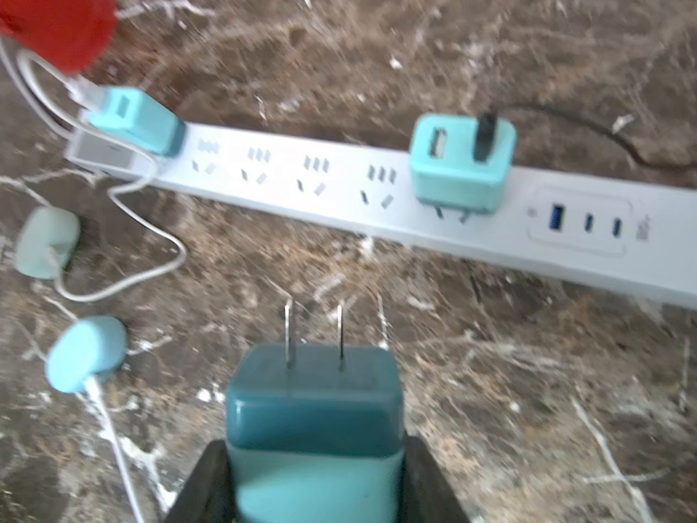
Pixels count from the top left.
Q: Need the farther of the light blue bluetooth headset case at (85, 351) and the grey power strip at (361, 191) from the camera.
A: light blue bluetooth headset case
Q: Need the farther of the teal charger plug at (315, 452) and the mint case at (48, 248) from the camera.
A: mint case
